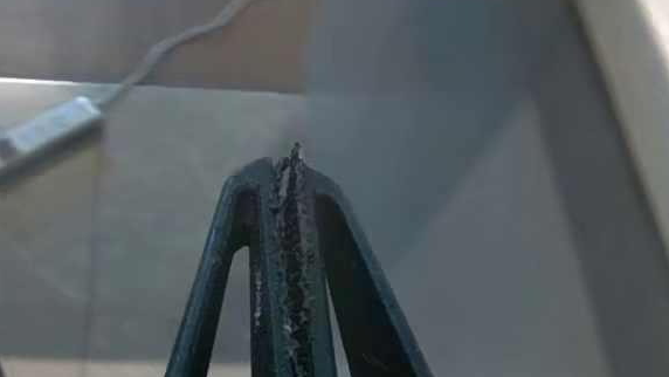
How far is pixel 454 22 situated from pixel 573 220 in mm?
267

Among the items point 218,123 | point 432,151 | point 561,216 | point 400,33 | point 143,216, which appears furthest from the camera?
point 218,123

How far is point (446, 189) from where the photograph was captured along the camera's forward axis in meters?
0.682

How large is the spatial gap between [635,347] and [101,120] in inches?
42.55

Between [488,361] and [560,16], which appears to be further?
[488,361]

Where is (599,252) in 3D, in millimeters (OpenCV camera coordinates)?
(144, 36, 452)

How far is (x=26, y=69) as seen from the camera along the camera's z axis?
4.426ft

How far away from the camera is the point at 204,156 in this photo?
1.330m

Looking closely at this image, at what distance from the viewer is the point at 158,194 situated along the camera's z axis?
1.261m

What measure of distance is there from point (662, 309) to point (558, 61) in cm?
18.0

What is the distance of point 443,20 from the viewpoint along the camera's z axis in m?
0.714

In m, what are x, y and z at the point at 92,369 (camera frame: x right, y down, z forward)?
(-0.360, 0.268, 1.065)

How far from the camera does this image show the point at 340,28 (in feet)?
3.626

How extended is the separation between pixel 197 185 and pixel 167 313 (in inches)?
9.83

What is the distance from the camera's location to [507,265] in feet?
1.844

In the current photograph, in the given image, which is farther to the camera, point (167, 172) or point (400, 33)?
point (167, 172)

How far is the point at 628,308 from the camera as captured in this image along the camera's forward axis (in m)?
0.423

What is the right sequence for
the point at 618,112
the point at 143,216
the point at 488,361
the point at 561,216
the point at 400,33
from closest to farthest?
1. the point at 618,112
2. the point at 561,216
3. the point at 488,361
4. the point at 400,33
5. the point at 143,216

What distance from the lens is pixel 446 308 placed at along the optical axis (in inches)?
26.36

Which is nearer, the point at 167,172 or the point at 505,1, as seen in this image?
the point at 505,1

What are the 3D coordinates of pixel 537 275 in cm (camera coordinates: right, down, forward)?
(12.8, 5.8, 52.1)

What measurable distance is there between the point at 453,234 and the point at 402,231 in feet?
0.437

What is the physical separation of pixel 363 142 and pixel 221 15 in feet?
2.327
